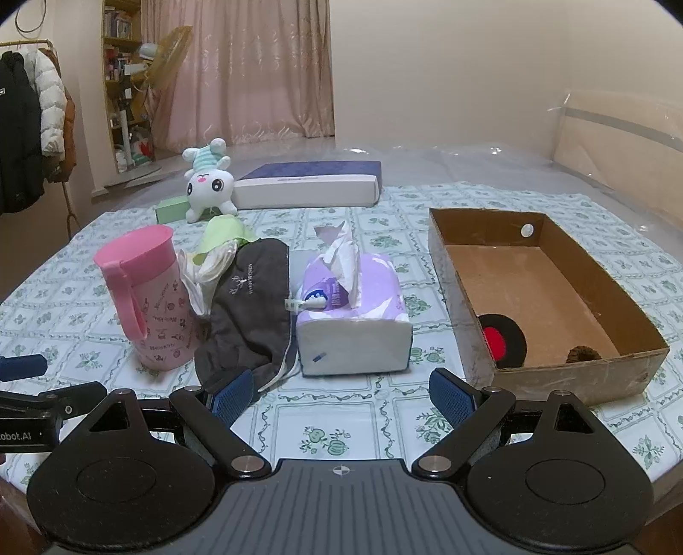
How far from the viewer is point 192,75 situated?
174.9 centimetres

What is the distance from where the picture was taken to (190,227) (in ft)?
2.198

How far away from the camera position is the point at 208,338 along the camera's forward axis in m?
0.335

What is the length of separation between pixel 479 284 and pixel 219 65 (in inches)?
92.10

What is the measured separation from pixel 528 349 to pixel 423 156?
1083 millimetres

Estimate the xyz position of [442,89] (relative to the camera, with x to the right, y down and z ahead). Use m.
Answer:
(0.490, -0.993, 1.262)

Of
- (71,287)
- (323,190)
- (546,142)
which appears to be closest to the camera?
(71,287)

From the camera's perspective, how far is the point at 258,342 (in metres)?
0.304

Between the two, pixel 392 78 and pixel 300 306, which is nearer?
pixel 300 306

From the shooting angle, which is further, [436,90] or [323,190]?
[436,90]

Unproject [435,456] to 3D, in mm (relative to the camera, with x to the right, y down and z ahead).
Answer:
(21, 36, 63)

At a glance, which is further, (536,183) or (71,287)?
(536,183)

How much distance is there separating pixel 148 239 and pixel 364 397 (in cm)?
25.9

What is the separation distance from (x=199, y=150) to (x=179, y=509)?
2.607 feet

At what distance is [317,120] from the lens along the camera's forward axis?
195.4cm

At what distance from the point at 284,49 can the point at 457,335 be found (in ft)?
7.505

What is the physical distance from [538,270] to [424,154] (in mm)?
944

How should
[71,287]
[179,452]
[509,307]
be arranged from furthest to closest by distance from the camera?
[71,287] > [509,307] > [179,452]

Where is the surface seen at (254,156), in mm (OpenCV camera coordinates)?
(-437, -701, 1474)

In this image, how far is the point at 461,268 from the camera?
0.445m

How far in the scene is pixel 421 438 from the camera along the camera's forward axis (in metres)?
0.233

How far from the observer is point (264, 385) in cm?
27.7

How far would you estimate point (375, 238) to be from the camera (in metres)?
0.544
